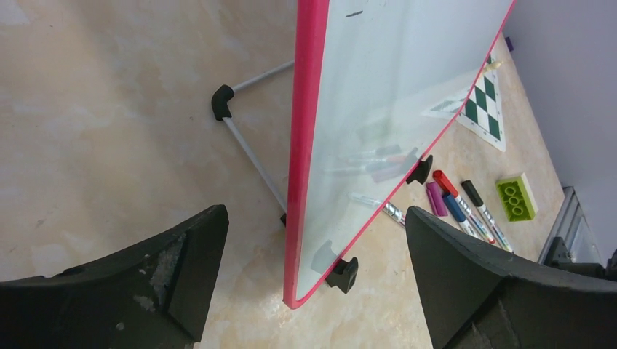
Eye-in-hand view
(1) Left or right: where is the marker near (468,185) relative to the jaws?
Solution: right
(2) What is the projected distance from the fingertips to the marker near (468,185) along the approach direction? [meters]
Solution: 0.170
